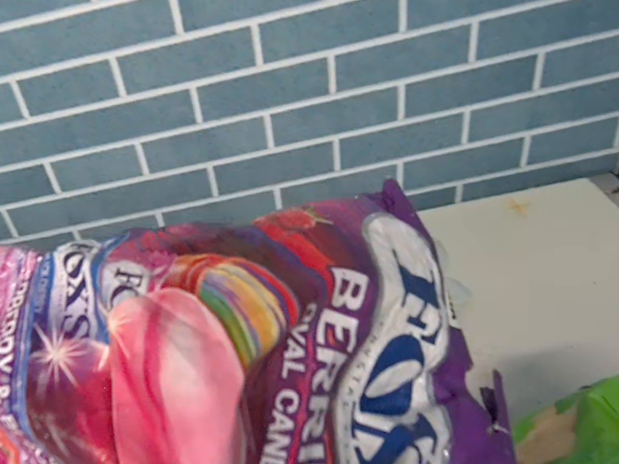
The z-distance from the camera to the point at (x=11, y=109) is 47.0 centimetres.
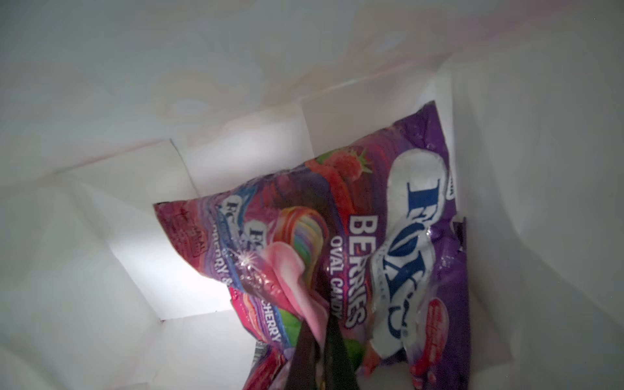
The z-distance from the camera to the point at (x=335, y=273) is 9.5 centimetres.
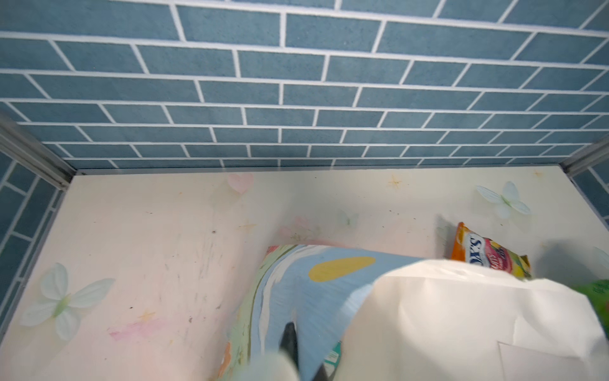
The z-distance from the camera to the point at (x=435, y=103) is 37.7 centimetres.
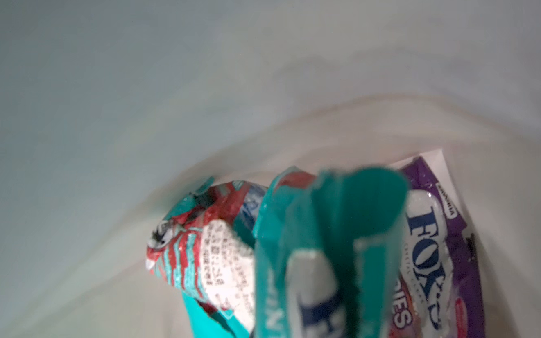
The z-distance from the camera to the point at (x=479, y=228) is 20.0 centimetres.
